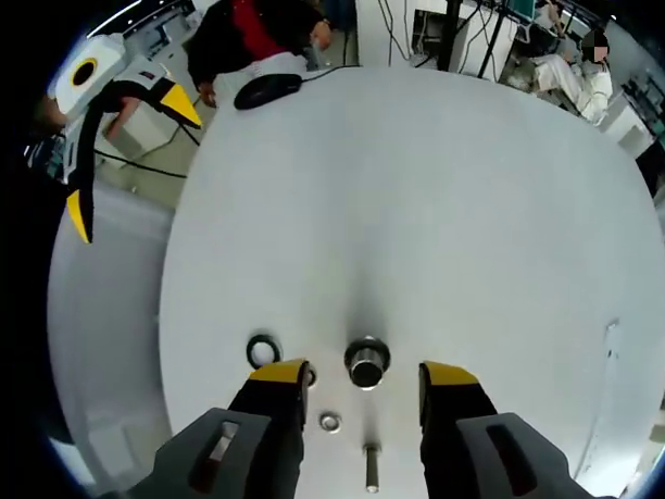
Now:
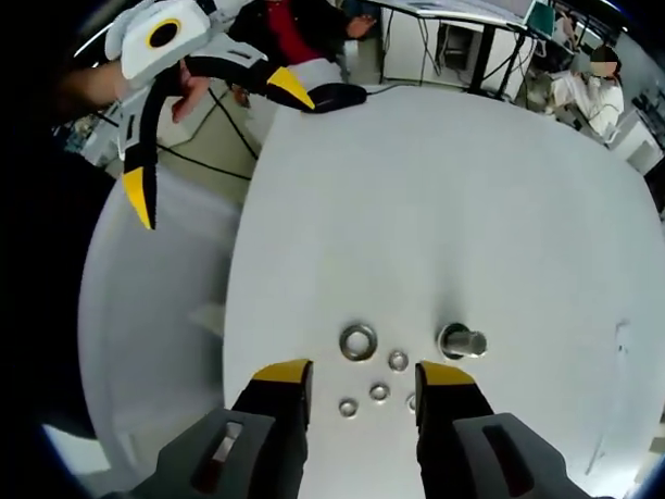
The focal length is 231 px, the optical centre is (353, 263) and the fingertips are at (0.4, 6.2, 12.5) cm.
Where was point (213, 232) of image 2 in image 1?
[150, 239]
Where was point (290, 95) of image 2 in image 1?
[176, 112]
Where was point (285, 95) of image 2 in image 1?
[173, 112]
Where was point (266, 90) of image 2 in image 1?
[162, 109]
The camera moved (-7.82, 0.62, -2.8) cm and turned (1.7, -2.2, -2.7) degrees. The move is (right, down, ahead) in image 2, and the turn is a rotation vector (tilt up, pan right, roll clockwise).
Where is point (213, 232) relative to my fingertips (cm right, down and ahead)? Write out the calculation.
Match in image 1: (150, 239)
Lens distortion: too large to triangulate
Estimated depth ≈ 25.3 cm
Right of the camera ≈ -17.8 cm
Down from the camera ≈ -4.0 cm
Offset = (right, down, depth) - fingertips = (-17.8, -4.0, 25.3) - (0.4, 6.2, 12.5) = (-18.2, -10.2, 12.8) cm
Is that point where the fingertips would close? no
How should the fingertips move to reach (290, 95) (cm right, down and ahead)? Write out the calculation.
Match in image 1: (176, 112)
Lens distortion: too large to triangulate
Estimated depth ≈ 14.6 cm
Right of the camera ≈ -5.1 cm
Down from the camera ≈ -13.7 cm
Offset = (right, down, depth) - fingertips = (-5.1, -13.7, 14.6) - (0.4, 6.2, 12.5) = (-5.5, -19.9, 2.1) cm
Is that point where the fingertips would close? no
